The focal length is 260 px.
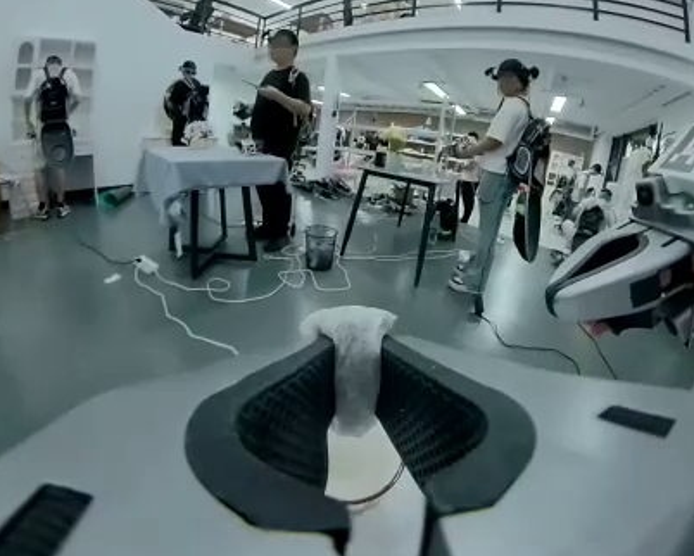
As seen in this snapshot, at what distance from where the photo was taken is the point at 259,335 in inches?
55.89

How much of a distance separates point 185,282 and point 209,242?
68.2 cm

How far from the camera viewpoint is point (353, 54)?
144.53 inches

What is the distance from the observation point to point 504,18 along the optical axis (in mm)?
2049

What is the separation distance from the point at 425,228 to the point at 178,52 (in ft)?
15.319

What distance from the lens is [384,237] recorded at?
9.926ft

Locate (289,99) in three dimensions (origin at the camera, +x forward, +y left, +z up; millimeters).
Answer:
(1576, 440, 1279)

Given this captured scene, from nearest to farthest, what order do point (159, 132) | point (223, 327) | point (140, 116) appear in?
point (223, 327), point (140, 116), point (159, 132)

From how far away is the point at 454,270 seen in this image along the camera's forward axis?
7.875 feet

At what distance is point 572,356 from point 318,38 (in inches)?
238.33

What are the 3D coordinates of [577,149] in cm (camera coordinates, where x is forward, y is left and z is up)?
(628.7, -788.7, 385.5)

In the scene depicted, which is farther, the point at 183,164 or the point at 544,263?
the point at 544,263

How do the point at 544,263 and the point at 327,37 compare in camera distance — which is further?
the point at 327,37

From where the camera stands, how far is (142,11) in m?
1.863

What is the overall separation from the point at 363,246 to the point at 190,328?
1.813m

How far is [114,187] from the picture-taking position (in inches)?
112.67

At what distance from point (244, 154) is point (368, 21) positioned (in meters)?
4.695

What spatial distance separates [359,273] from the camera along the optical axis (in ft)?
7.099

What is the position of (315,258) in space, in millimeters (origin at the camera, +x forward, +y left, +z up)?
(2086, 256, 154)

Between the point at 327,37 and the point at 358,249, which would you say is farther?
the point at 327,37

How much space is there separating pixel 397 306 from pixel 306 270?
758 millimetres

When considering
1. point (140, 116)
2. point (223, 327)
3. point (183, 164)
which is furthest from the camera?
point (140, 116)

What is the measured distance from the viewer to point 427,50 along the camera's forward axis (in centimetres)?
300.7
